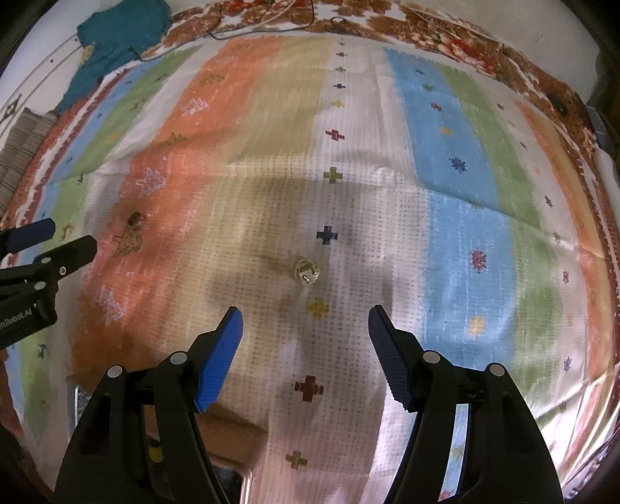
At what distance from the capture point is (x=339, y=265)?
0.578ft

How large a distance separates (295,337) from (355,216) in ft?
0.339

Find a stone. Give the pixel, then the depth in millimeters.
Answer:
[306,271], 175 millimeters

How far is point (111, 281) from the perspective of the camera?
0.164 meters

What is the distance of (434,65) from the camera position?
0.316 metres

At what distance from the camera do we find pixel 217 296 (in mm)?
169

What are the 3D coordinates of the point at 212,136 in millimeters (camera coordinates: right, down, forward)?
(-106, -128, 224)

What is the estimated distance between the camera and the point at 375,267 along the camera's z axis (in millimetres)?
176

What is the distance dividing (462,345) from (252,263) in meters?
0.182

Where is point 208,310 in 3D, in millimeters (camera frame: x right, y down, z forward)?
(-76, 43, 166)

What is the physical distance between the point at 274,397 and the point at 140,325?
12.5 cm

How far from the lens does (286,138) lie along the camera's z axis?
217 mm

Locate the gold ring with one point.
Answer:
(134, 220)

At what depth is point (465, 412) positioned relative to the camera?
13.1cm

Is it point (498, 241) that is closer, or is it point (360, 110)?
point (498, 241)

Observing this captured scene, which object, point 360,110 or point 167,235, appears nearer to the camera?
point 167,235

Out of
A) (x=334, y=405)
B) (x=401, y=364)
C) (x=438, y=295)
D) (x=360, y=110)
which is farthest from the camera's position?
(x=360, y=110)

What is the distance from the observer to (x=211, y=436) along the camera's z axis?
0.127m

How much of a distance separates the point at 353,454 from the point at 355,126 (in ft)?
0.970
